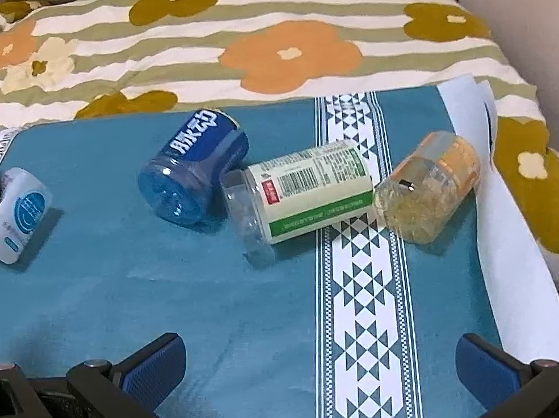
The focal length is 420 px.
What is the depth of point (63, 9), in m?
1.029
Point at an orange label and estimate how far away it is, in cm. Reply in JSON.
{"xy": [458, 160], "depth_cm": 31.8}
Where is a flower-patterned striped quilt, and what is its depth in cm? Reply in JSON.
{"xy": [289, 20], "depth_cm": 90.9}
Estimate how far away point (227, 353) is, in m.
0.289
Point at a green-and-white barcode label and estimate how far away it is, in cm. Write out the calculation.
Location: (306, 195)
Opposite edges: (260, 204), (367, 170)
Span in the image = sqrt((367 - 260)^2 + (204 - 170)^2) = 112 px
Physical span: about 8.3 cm
Depth = focal length * physical span / span in the image = 420 * 8.3 / 112 = 31.1 cm
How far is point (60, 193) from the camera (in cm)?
38.0
